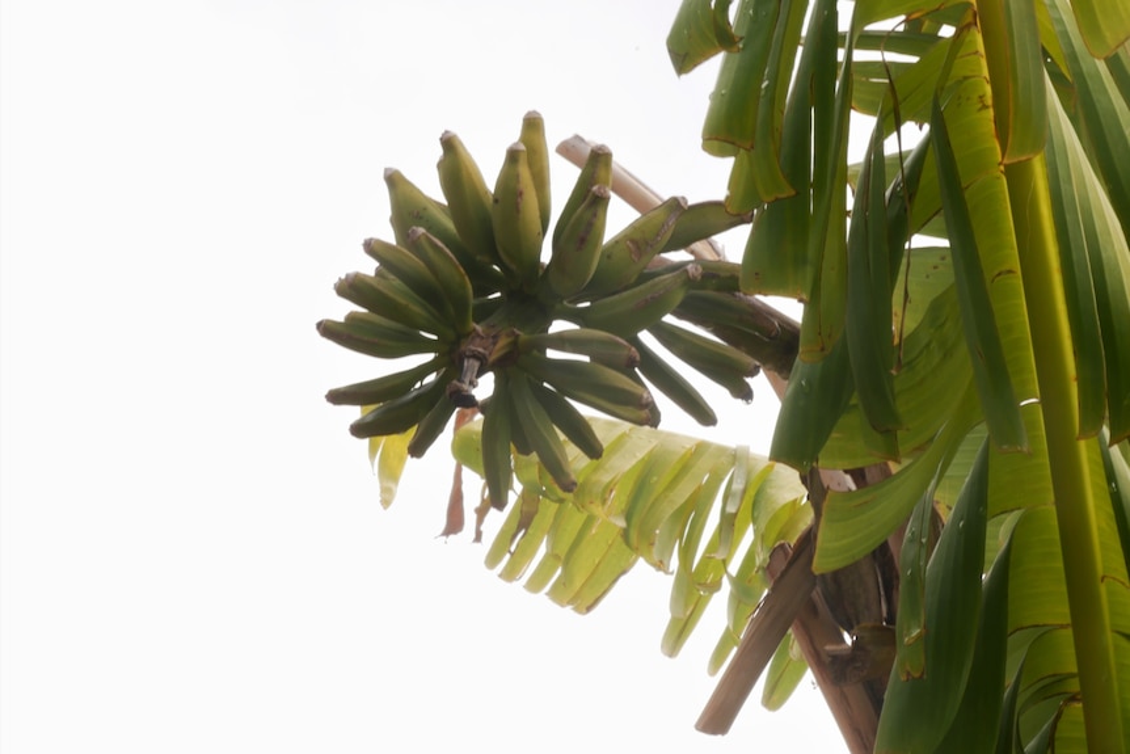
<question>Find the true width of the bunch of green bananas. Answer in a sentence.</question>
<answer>The width across the bunch of green bananas works out to 0.41 metres.</answer>
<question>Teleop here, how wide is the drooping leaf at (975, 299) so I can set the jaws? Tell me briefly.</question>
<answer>Width-wise, the drooping leaf at (975, 299) comes in at 0.05 metres.</answer>
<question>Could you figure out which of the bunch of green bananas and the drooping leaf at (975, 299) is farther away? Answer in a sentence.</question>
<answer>As for the bunch of green bananas and the drooping leaf at (975, 299), the farther away is the bunch of green bananas.</answer>
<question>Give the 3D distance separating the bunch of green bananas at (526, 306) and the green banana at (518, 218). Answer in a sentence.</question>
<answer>The straight-line distance between the bunch of green bananas at (526, 306) and the green banana at (518, 218) is 0.11 metres.</answer>
